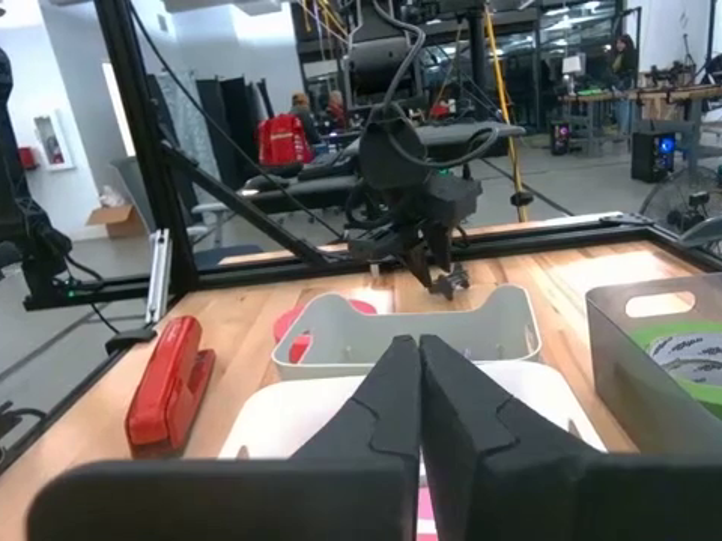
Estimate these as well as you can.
depth from camera for pixel (143,454)
Options: 390 mm | 1240 mm | 219 mm | 695 mm
-> 390 mm
depth of pixel (381,287)
Options: 1447 mm | 697 mm
-> 697 mm
Between pixel (509,33) and pixel (366,239), what's the distance?
Options: 10214 mm | 5080 mm
-> 5080 mm
Tell me the distance from the viewpoint to pixel (473,326).
Options: 231 mm | 449 mm | 119 mm | 871 mm
-> 449 mm
At what distance from the camera does pixel (509,33) appear?
Options: 2901 mm | 4799 mm | 7939 mm
-> 4799 mm
Please report how much more distance separates the camera from pixel (48,283) than from pixel (482,421).
Options: 396 mm | 215 mm | 732 mm | 1352 mm
-> 732 mm
Does pixel (366,239) sit beyond the 1100 mm mark from the camera?
Options: No | Yes
-> No
